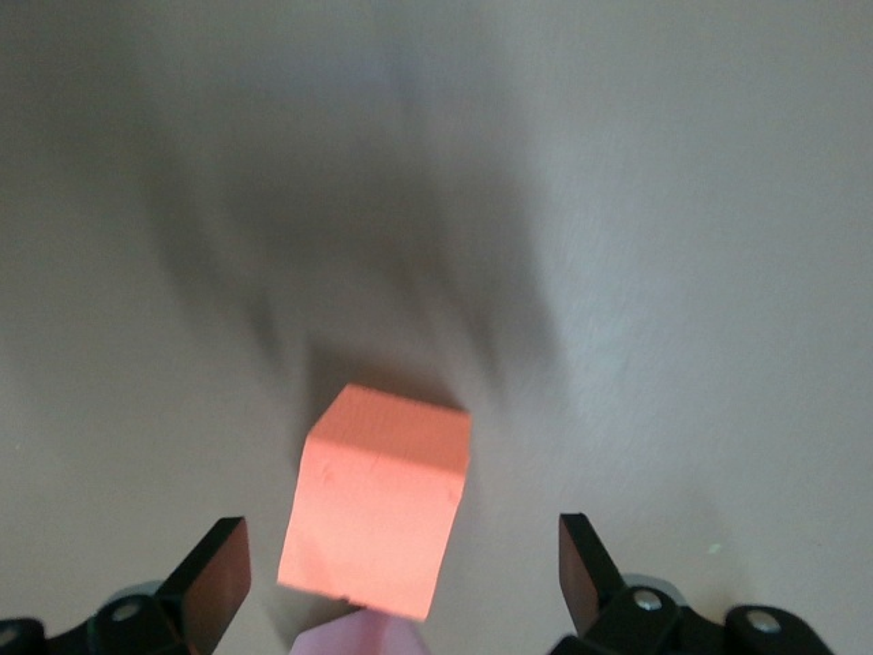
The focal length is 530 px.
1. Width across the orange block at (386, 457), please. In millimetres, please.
About 58mm.
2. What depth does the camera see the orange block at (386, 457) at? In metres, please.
About 0.184m.
